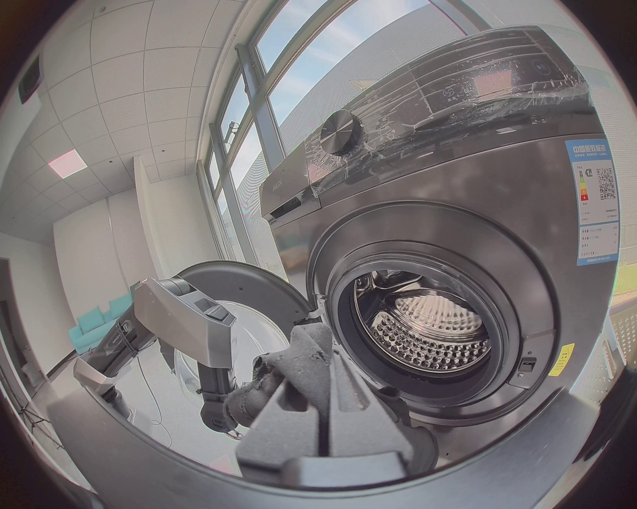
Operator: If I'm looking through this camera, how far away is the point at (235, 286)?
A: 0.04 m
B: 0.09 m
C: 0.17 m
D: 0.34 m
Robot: D
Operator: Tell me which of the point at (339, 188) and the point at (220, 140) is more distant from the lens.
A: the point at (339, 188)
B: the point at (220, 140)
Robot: B
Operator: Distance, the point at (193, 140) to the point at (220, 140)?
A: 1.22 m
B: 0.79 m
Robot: B
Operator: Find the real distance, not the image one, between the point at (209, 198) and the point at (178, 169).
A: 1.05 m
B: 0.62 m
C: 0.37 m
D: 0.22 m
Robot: A
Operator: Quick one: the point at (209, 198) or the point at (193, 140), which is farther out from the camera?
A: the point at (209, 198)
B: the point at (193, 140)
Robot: A
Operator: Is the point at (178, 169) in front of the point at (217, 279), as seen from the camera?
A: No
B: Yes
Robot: A
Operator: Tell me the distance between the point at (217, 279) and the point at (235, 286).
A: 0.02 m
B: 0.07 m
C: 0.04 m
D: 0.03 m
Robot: C
